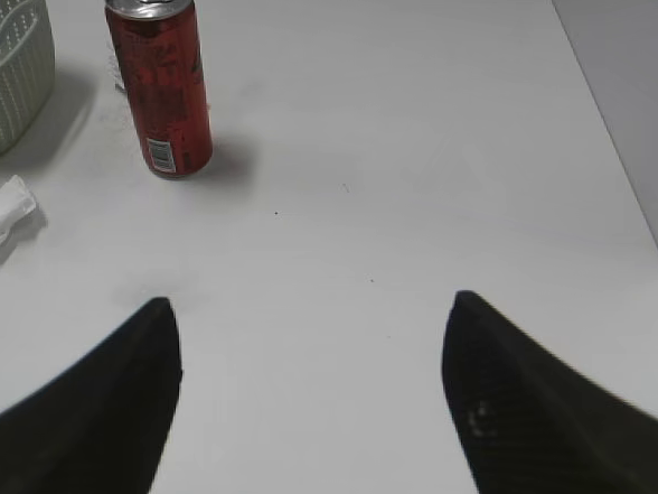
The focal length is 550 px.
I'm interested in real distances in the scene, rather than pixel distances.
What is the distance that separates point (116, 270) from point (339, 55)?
300 millimetres

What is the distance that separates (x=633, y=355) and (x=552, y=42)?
1.135ft

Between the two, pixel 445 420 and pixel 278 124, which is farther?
pixel 278 124

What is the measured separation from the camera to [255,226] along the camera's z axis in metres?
0.41

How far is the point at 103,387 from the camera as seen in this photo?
84 mm

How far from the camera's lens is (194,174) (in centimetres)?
43.5

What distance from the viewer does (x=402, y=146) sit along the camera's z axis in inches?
18.26

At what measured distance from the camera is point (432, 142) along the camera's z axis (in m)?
0.47

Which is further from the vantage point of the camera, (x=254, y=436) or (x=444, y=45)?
(x=444, y=45)

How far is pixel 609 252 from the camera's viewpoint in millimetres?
408

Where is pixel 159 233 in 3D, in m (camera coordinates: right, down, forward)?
(-0.124, -0.010, 0.400)

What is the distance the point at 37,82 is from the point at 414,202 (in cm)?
30.8

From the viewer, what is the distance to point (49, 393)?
0.08 m

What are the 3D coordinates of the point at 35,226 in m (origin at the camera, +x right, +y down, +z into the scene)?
(-0.213, -0.015, 0.399)

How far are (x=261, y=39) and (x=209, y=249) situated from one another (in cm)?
25.8

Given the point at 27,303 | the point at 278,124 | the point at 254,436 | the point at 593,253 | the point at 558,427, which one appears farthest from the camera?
the point at 278,124

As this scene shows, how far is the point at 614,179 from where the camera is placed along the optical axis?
451mm

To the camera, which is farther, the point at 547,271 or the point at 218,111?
the point at 218,111

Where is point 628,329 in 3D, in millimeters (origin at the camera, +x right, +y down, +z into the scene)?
(198, 55, 372)

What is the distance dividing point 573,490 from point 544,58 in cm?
55.4

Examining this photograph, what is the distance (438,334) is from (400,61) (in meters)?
0.29

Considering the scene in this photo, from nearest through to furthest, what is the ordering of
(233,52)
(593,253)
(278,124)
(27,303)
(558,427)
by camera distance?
(558,427)
(27,303)
(593,253)
(278,124)
(233,52)

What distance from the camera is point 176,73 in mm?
359
